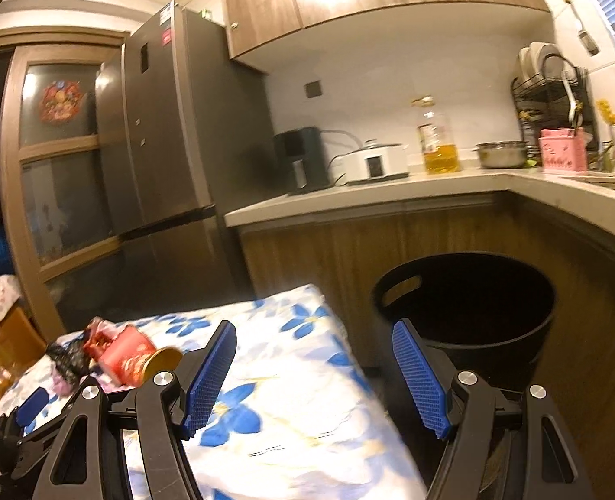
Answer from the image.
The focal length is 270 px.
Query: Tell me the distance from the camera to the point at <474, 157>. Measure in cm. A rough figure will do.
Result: 106
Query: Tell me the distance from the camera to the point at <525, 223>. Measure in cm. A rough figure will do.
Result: 54
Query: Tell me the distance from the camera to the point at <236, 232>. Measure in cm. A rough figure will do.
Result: 103
